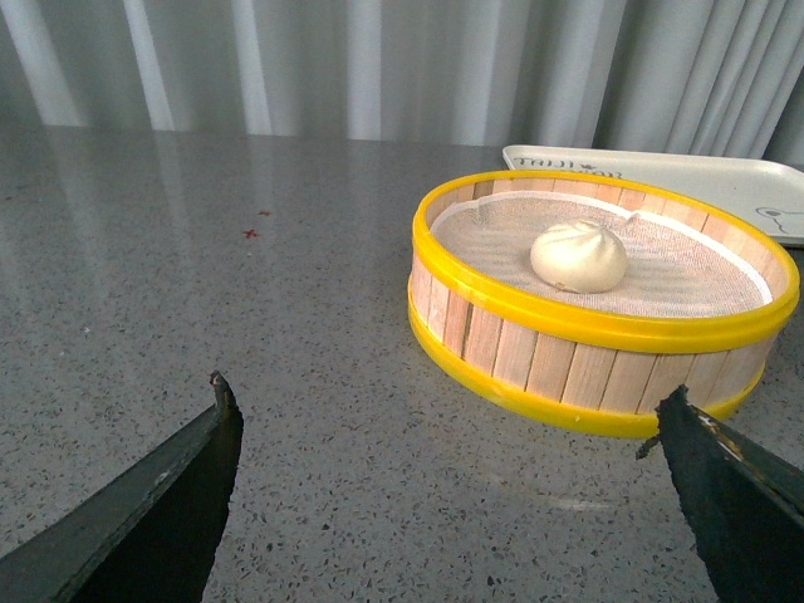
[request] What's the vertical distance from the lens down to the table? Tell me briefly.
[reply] The lens's height over the table is 0.179m.
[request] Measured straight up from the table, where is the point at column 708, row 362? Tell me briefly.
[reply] The point at column 708, row 362 is 0.043m above the table.
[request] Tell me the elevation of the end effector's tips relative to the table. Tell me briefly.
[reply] The fingertips are 0.107m off the table.
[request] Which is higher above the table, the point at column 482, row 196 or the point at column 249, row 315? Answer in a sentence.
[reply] Of the point at column 482, row 196 and the point at column 249, row 315, the point at column 482, row 196 is higher.
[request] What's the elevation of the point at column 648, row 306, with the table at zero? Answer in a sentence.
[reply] Measured up from the table, the point at column 648, row 306 is at 0.029m.
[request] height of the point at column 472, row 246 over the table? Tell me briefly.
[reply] The point at column 472, row 246 is 0.032m above the table.
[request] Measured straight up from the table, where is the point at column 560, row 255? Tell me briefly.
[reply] The point at column 560, row 255 is 0.050m above the table.
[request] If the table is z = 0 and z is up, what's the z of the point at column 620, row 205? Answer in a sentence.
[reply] Measured up from the table, the point at column 620, row 205 is at 0.049m.
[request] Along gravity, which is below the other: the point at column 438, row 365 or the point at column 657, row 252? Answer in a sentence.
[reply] Of the point at column 438, row 365 and the point at column 657, row 252, the point at column 438, row 365 is lower.
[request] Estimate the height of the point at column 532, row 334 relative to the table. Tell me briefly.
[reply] The point at column 532, row 334 is 0.049m above the table.
